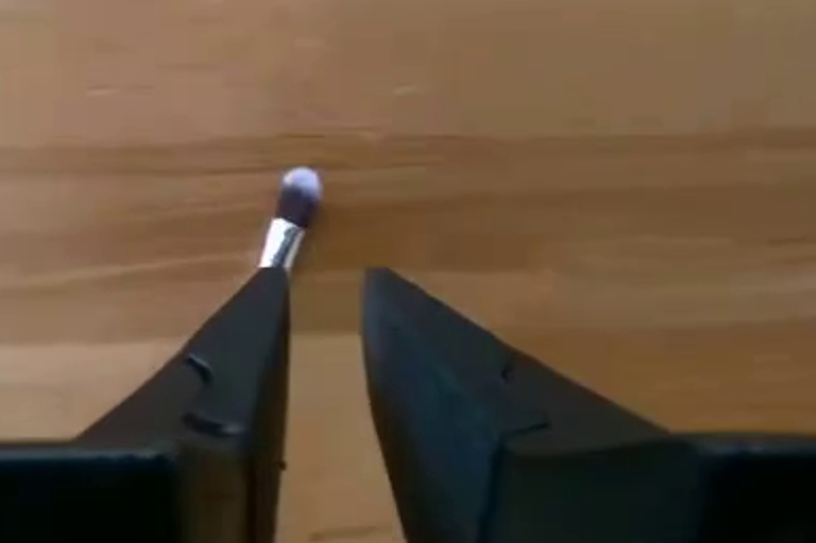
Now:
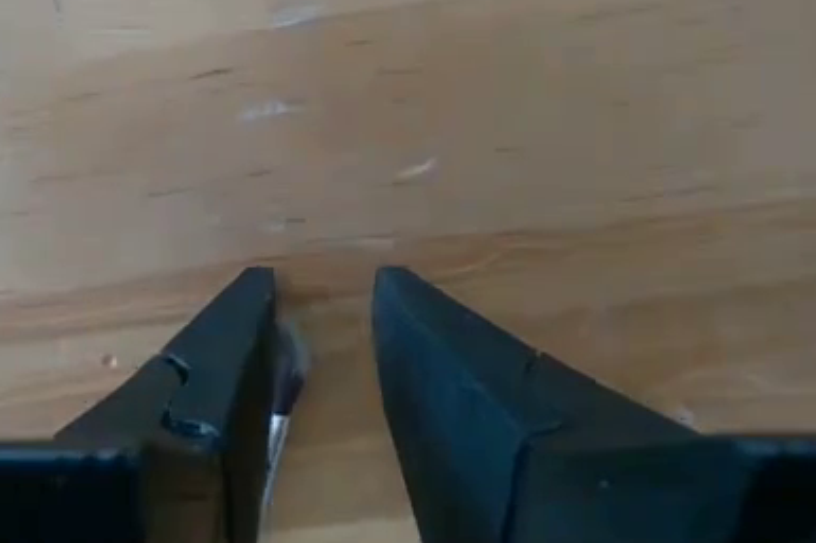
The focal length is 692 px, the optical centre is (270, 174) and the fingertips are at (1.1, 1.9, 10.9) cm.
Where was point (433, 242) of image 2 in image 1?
[408, 138]
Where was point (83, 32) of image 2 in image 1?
out of view
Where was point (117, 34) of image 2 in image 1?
out of view
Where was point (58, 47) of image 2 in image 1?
out of view
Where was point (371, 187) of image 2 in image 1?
[374, 98]
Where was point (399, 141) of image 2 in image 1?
[397, 70]
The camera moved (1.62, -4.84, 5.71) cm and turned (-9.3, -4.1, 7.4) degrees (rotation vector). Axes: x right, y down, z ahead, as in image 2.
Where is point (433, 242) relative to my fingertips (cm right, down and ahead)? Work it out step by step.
Match in image 1: (408, 138)
Lens distortion: small
Corrected for the turn = (408, 138) rotated by (9.3, 4.1, -7.4) degrees = (451, 0)
Disparity in y = 0 - 242 = -242 px
Pixels from centre = 0 - 174 = -174 px
Depth = (focal length * move down - pixels from centre * move ahead) / disparity = (692 * (-4.84) - (-174) * 5.71) / (-242) = (-3349.28 - (-993.54)) / (-242) = -2355.74 / (-242) = 9.7 cm
Right of the camera = (x - centre x) * depth / focal length = (433 - 270) * 9.7 / 692 = 2.3 cm
Down from the camera = (y - centre y) * depth / focal length = (242 - 174) * 9.7 / 692 = 1.0 cm
Offset = (right, down, depth) - fingertips = (2.3, 1.0, 9.7) - (1.1, 1.9, 10.9) = (1.2, -0.9, -1.2) cm
Between the fingers? maybe
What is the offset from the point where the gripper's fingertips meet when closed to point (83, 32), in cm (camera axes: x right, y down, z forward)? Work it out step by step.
Match in image 1: out of view, so can't triangulate
Depth ~ 9.3 cm
Right of the camera = (x - centre x) * depth / focal length = (83 - 270) * 9.3 / 692 = -2.5 cm
Down from the camera = (y - centre y) * depth / focal length = (32 - 174) * 9.3 / 692 = -1.9 cm
Offset = (right, down, depth) - fingertips = (-2.5, -1.9, 9.3) - (1.1, 1.9, 10.9) = (-3.6, -3.8, -1.6) cm
Between the fingers? no
